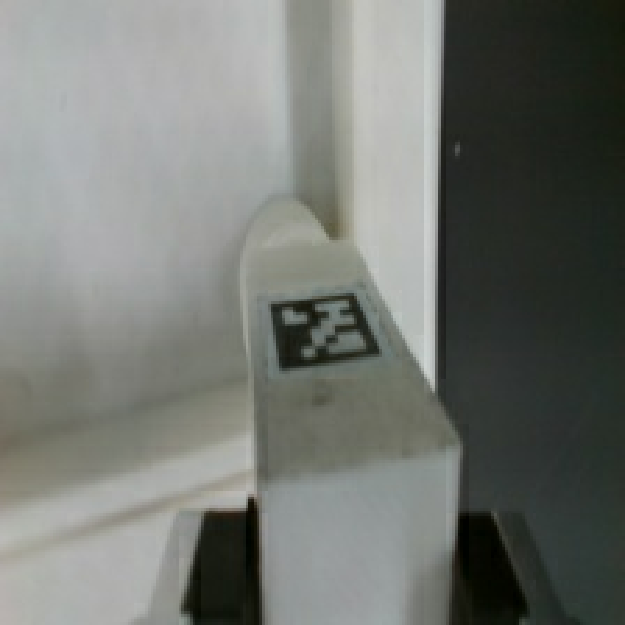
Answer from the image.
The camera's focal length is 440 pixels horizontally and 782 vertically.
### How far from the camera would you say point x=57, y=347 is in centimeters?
14.4 cm.

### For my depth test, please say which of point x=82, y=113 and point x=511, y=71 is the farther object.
Point x=511, y=71.

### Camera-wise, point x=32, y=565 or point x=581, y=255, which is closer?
Point x=32, y=565.

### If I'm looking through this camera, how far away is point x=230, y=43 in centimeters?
14.1 cm.

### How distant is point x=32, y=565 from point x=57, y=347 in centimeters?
3.8 cm.

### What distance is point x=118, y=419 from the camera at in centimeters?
15.1 cm.

